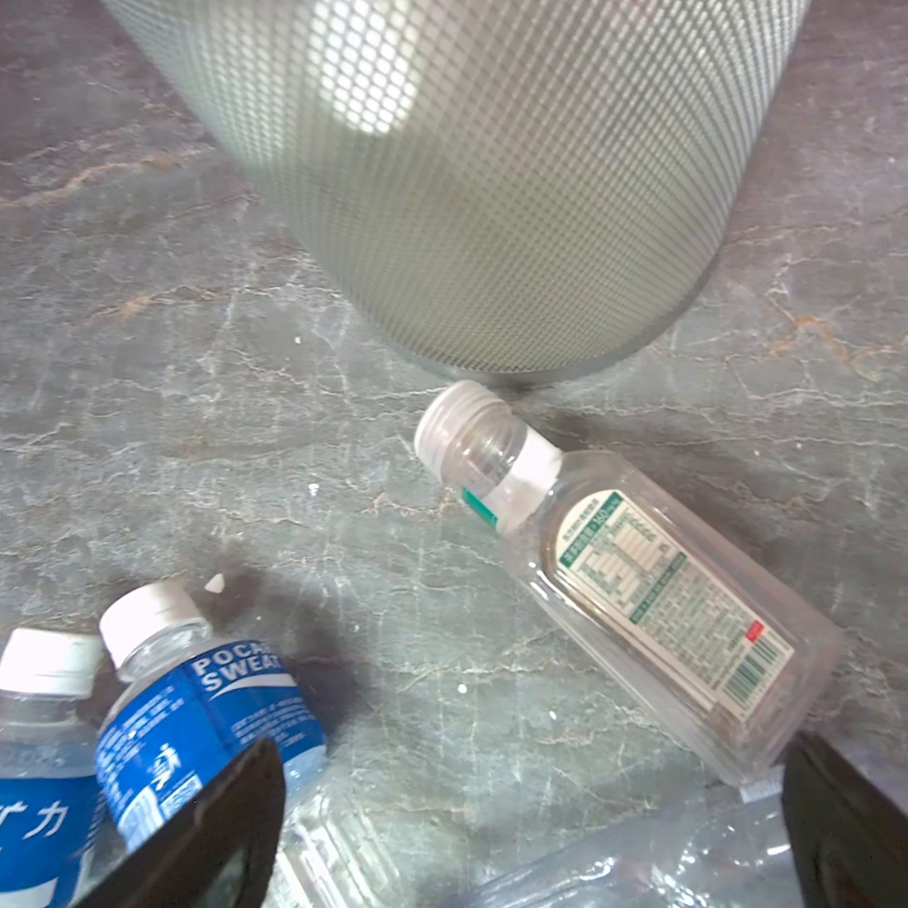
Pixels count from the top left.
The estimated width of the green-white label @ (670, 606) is 1.2 in.
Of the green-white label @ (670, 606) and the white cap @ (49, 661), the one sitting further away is the white cap.
